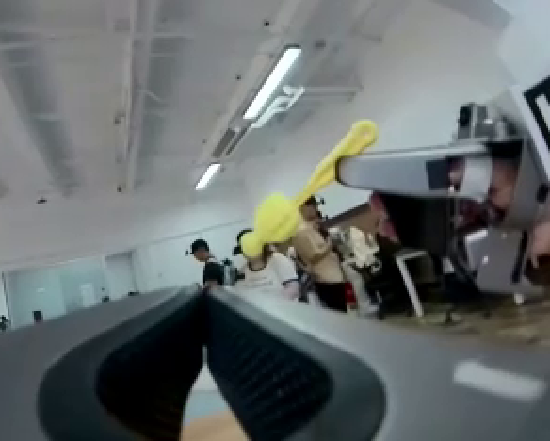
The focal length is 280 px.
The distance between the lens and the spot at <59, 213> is 4.62 metres.
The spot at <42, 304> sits 4.36 metres from the camera.
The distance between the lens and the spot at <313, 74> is 3.45 metres.
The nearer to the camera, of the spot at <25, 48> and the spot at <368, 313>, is the spot at <25, 48>.
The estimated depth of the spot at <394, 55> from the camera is 3.11 metres.
